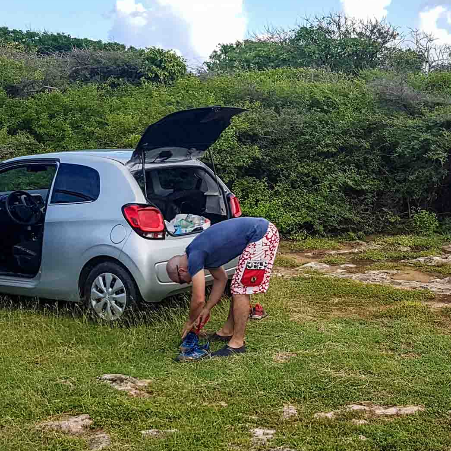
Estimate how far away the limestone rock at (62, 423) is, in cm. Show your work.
Edge pixels: (39, 426), (92, 421)
Actual size parallel to the image plane ≈ 29.9 cm
Size in the image = sqrt((92 - 39)^2 + (426 - 421)^2) = 53 px
Focal length ≈ 760 px
Distance from the camera = focal length * actual size / size in the image = 760 * 29.9 / 53 = 428.8 cm
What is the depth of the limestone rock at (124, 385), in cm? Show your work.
Edge pixels: (99, 378), (147, 390)
Actual size parallel to the image plane ≈ 31.9 cm
Size in the image = sqrt((147 - 99)^2 + (390 - 378)^2) = 49 px
Distance from the camera = focal length * actual size / size in the image = 760 * 31.9 / 49 = 494.8 cm
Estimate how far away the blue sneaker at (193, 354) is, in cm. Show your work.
Edge pixels: (177, 356), (210, 354)
Actual size parallel to the image plane ≈ 23.6 cm
Size in the image = sqrt((210 - 177)^2 + (356 - 354)^2) = 33 px
Distance from the camera = focal length * actual size / size in the image = 760 * 23.6 / 33 = 543.5 cm
